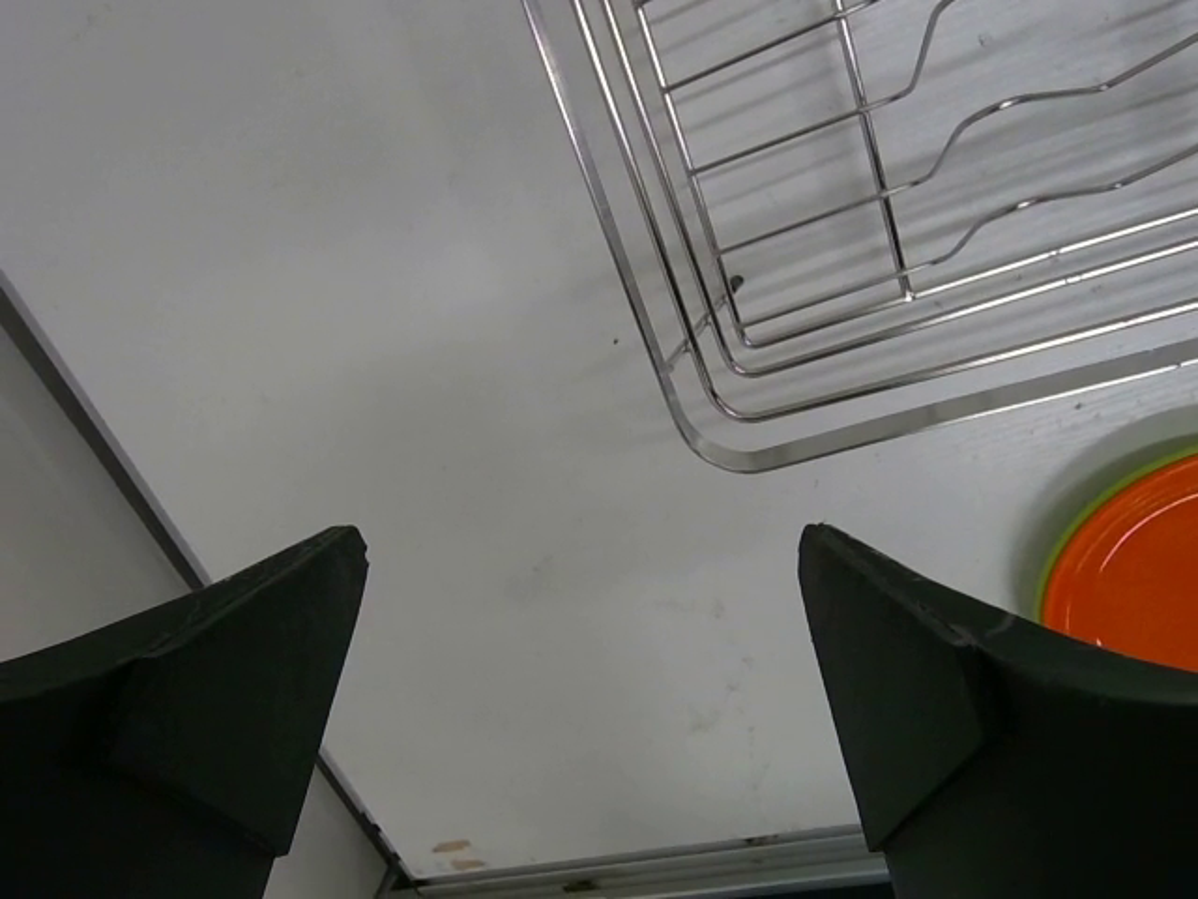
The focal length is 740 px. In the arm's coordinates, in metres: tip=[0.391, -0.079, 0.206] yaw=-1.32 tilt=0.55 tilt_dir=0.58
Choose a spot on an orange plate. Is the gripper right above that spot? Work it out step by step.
Orange plate: pixel (1120, 589)
Going straight down, the gripper lands at: (676, 343)
Offset right in the picture ≈ 0.199 m
Offset up in the picture ≈ -0.101 m
Picture right, in the arm's axes = (cos(yaw), sin(yaw)) = (cos(-1.32), sin(-1.32)) = (0.248, -0.969)
Picture up, in the arm's axes = (-sin(yaw), cos(yaw)) = (0.969, 0.248)
Move = offset right * picture right + offset up * picture up = 0.199 * (0.248, -0.969) + (-0.101) * (0.969, 0.248) = (-0.049, -0.218) m
New position = tip + move = (0.391, -0.079) + (-0.049, -0.218) = (0.342, -0.297) m
Length of the move = sqrt((-0.049)^2 + (-0.218)^2) = 0.223 m
Lined up (within 0.02 m)? 0.223 >= 0.02, so no
